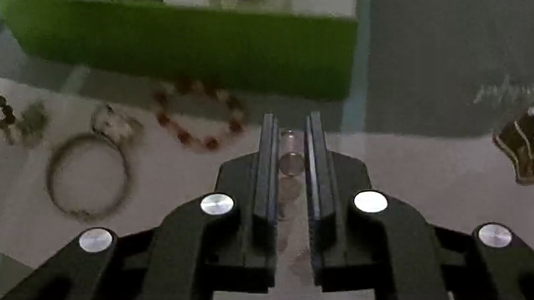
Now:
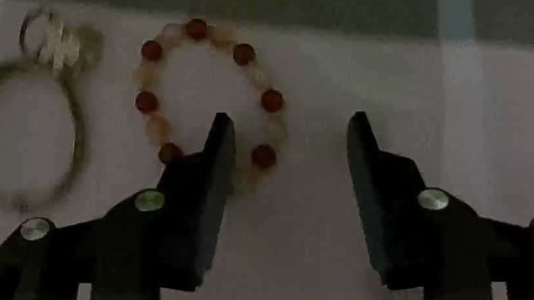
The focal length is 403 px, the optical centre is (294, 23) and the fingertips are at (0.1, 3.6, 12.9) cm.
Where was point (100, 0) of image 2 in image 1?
[139, 103]
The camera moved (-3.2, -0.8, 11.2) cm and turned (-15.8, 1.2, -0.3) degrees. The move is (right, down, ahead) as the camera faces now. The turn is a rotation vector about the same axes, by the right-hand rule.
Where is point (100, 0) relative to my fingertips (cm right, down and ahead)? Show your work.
Match in image 1: (139, 103)
Lens distortion: large, but it mostly cancels out here
With the camera's turn undone = (139, 103) rotated by (15.8, -1.2, 0.3) degrees = (132, -10)
Shift in x = 132 - 100 = 32 px
Pixels from centre = 132 - 294 = -162 px
Depth = (focal length · move right - pixels from centre · move ahead) / shift = (403 · (-3.2) - (-162) · 11.2) / 32 = (-1289.6 - (-1814.4)) / 32 = 524.8 / 32 = 16.4 cm
Right of the camera ≈ -8.6 cm
Down from the camera ≈ -1.0 cm
From the fingertips = (right, down, depth) - fingertips = (-8.6, -1.0, 16.4) - (0.1, 3.6, 12.9) = (-8.7, -4.6, 3.5) cm
Would closing now pinch that exact spot? no
